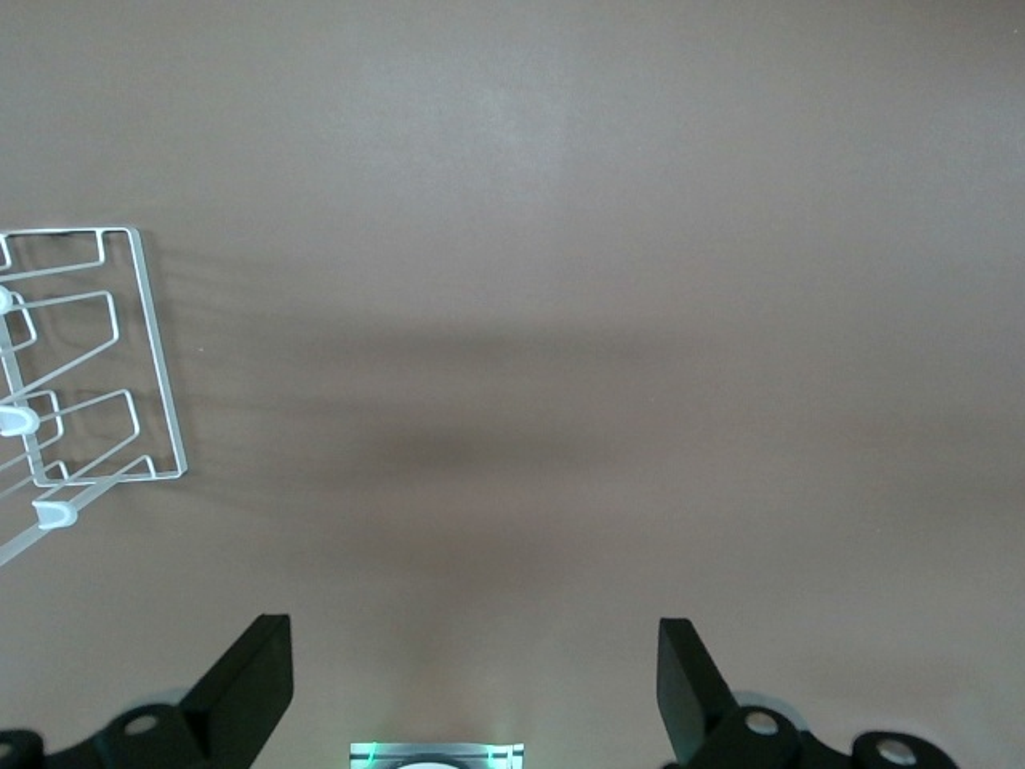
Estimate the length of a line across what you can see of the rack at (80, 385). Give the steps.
True size ~ 24.0 cm
Edges: (93, 226), (93, 499)
Apparent size = 499 - 226 = 273 px
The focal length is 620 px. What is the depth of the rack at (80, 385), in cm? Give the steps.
Depth = focal length * true size / apparent size = 620 * 24.0 / 273 = 54.5 cm
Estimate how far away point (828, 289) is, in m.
0.57
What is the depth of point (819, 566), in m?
0.65
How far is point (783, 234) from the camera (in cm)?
55.5
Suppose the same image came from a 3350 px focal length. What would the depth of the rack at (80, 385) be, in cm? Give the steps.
Depth = focal length * true size / apparent size = 3350 * 24.0 / 273 = 294.5 cm
